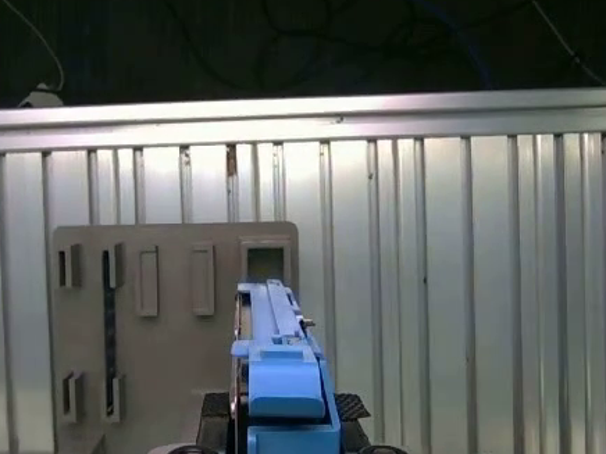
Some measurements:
is the grey holder at pixel (170, 333) further away than 110 centimetres from cam no
Guess how far the spot at (53, 283) is from the lens. (in cm) Just the number. 42.6
Where along the depth axis is the spot at (264, 182), counting from the camera in cm? Just the number. 46.7
Out of the spot at (496, 17) and the spot at (216, 388), which is closer in? spot at (216, 388)
Camera-wise, the spot at (159, 100) or the spot at (573, 214), which is closer? spot at (573, 214)
Estimate how far from the lens the spot at (405, 431) is. (in cm) Just the number. 48.7
